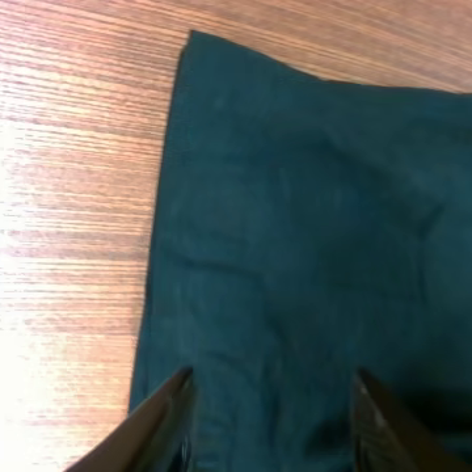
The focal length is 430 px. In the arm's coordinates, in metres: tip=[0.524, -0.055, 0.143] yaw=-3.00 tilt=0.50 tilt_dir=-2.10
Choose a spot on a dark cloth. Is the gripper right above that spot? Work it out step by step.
Dark cloth: pixel (435, 236)
Spot straight below the gripper: (186, 276)
Error right in the picture ≈ 0.177 m
Error up in the picture ≈ 0.020 m
Picture right, in the arm's axes = (cos(yaw), sin(yaw)) = (cos(-3.00), sin(-3.00)) = (-0.990, -0.141)
Picture up, in the arm's axes = (-sin(yaw), cos(yaw)) = (0.141, -0.990)
Move = error right × picture right + error up × picture up = 0.177 × (-0.990, -0.141) + 0.020 × (0.141, -0.990) = (-0.172, -0.045) m
New position = tip + move = (0.524, -0.055) + (-0.172, -0.045) = (0.352, -0.100) m
Distance to move = √((-0.172)² + (-0.045)²) = 0.178 m
Lined up (within 0.02 m)? 0.178 ≥ 0.02, so no
